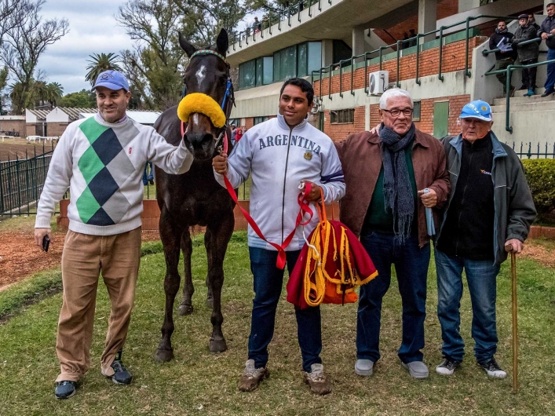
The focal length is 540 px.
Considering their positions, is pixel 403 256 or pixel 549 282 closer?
pixel 403 256

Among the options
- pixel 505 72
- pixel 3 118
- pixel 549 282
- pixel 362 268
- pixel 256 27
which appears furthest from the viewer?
pixel 3 118

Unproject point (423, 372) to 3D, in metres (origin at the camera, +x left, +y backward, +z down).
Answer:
(-1.10, -4.09, 1.24)

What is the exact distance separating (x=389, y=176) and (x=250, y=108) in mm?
32154

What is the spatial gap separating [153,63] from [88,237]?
50940 mm

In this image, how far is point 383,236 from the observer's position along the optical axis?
3.96m

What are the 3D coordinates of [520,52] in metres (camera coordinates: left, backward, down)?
(-5.39, -12.03, -3.45)

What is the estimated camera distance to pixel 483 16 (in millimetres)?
13038

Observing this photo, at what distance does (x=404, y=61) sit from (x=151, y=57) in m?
37.9

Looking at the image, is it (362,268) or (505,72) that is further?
(505,72)

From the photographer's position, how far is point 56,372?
13.7 ft

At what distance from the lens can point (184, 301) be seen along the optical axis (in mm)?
5760

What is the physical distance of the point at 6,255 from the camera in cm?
867

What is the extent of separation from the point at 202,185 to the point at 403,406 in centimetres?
223

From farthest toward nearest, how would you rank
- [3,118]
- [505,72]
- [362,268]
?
[3,118] → [505,72] → [362,268]

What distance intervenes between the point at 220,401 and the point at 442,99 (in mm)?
13693

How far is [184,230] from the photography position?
16.0ft

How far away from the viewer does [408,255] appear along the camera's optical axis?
3.95 metres

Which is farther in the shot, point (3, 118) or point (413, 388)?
point (3, 118)

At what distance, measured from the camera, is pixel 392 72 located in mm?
18999

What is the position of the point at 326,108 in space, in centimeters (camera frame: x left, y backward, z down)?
(-228, -2492, -459)

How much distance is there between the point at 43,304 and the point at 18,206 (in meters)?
8.09

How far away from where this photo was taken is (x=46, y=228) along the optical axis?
3644mm
